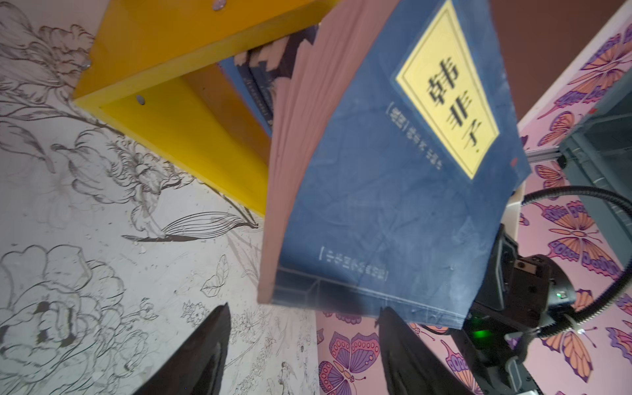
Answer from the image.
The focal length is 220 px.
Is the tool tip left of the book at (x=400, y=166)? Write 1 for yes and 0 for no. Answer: 1
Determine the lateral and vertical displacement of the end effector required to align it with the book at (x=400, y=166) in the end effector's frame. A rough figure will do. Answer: It's 5 centimetres to the right and 5 centimetres up in the gripper's frame.
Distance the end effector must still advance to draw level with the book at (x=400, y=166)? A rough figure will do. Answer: 4 centimetres more.
